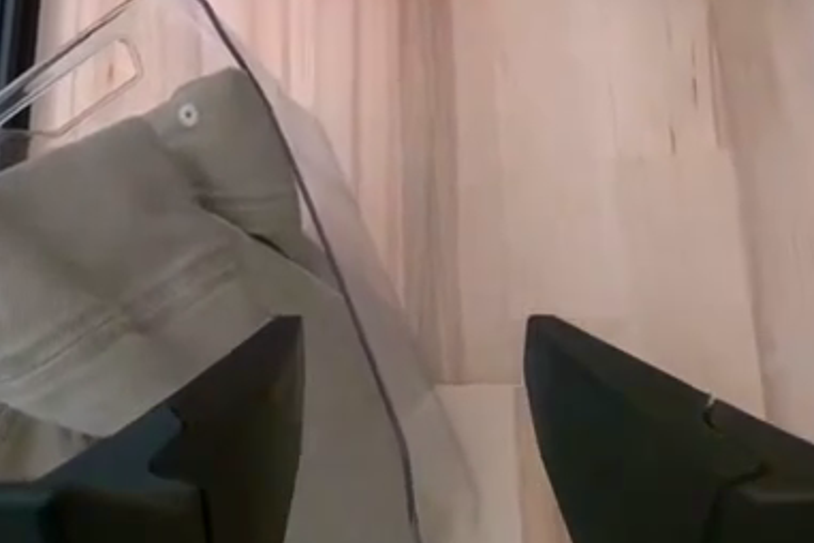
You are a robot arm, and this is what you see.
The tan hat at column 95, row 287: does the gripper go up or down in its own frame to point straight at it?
down

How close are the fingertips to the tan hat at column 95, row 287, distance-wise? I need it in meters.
~0.123 metres

